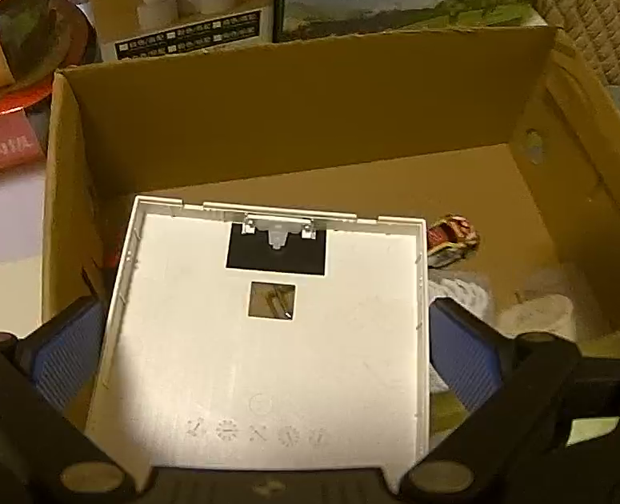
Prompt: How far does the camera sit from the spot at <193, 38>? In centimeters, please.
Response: 40.4 centimeters

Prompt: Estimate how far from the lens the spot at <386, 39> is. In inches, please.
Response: 13.6 inches

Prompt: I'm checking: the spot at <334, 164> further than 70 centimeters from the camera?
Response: No

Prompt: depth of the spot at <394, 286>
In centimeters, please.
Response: 16.7 centimeters

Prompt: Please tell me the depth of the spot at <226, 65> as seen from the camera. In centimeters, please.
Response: 33.4 centimeters

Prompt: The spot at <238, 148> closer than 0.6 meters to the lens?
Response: Yes

